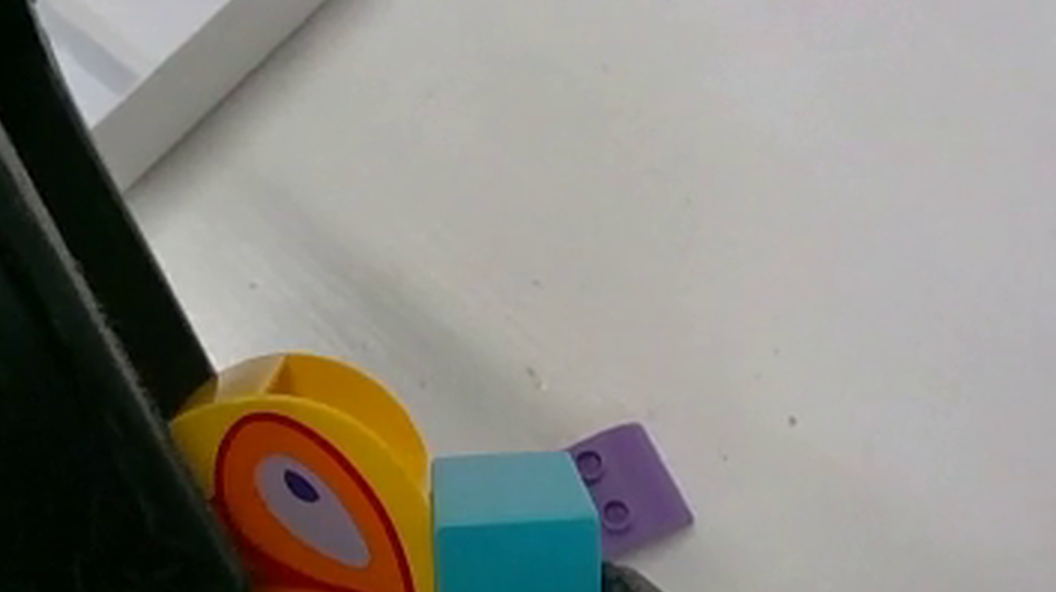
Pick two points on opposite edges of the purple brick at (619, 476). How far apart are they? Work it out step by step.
Real span ≈ 3.3 cm
Opposite edges: (598, 434), (652, 541)
Span in the image = √((652 - 598)² + (541 - 434)²) = 120 px
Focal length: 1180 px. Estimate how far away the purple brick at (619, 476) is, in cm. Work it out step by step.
Depth = focal length × real span / span in the image = 1180 × 3.3 / 120 = 32.5 cm
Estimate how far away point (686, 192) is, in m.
0.373
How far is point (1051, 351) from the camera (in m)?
0.347
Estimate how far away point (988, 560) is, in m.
0.331
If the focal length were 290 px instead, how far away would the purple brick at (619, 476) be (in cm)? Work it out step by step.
Depth = focal length × real span / span in the image = 290 × 3.3 / 120 = 8.0 cm
